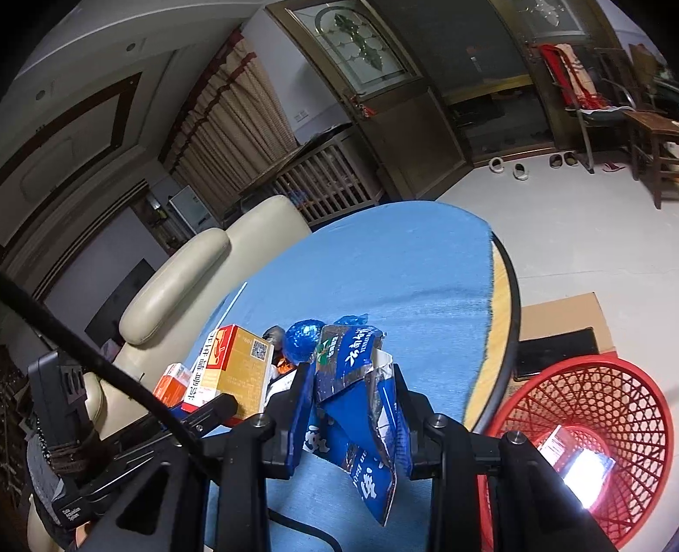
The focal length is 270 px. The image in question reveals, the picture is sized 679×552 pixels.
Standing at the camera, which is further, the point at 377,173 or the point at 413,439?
the point at 377,173

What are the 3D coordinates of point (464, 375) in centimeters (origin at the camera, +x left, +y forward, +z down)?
(-12.7, 23.5, 9.8)

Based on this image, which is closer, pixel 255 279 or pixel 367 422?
pixel 367 422

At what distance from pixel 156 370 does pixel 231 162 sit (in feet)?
11.083

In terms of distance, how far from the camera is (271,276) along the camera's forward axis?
0.812m

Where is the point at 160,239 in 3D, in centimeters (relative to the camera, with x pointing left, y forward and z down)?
(302.8, 374.9, -68.8)

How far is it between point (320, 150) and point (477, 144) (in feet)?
5.152

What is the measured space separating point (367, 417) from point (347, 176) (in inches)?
88.93

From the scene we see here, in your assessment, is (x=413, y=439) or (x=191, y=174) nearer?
(x=413, y=439)

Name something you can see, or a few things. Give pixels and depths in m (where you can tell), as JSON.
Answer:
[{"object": "basket", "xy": [601, 409]}, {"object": "round table", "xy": [504, 297], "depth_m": 0.279}, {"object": "torn blue carton", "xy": [358, 405], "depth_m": 0.097}]

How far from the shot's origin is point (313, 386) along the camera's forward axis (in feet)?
0.366

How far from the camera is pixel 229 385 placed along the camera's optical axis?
0.180 metres

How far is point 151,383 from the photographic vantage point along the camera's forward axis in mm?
658

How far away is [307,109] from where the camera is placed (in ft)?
8.076

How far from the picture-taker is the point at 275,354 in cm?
40.0

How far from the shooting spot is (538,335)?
0.366 metres

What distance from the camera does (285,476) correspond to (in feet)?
0.207

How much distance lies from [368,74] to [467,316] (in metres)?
2.031
